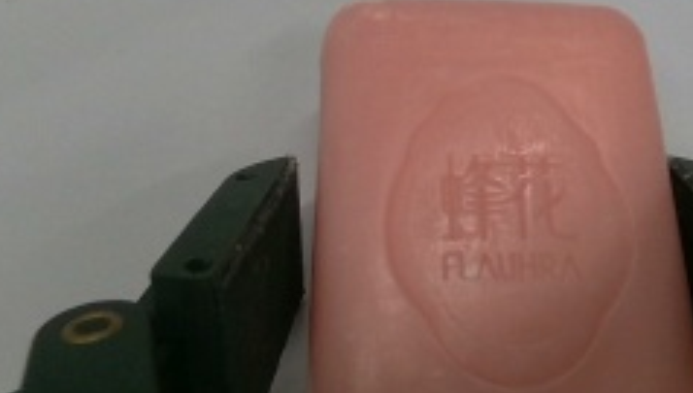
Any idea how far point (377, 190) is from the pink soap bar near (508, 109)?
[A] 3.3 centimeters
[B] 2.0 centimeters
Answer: [B]
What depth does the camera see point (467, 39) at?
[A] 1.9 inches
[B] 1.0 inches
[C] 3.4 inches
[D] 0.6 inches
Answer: [C]
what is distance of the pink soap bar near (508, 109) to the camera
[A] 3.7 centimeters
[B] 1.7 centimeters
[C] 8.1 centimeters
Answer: [C]
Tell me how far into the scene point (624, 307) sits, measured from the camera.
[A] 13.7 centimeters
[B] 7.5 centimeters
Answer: [B]
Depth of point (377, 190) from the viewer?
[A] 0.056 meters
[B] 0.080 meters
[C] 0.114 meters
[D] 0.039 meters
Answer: [B]
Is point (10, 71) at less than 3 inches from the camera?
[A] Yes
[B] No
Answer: [B]
